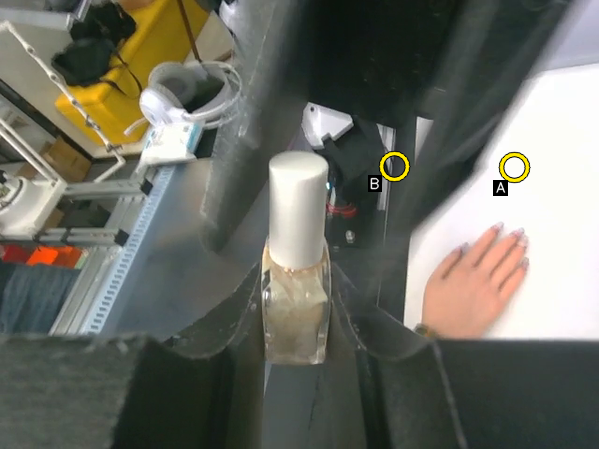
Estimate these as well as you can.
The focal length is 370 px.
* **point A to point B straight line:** 17.3 cm
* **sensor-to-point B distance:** 60.0 cm
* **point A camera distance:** 52.3 cm
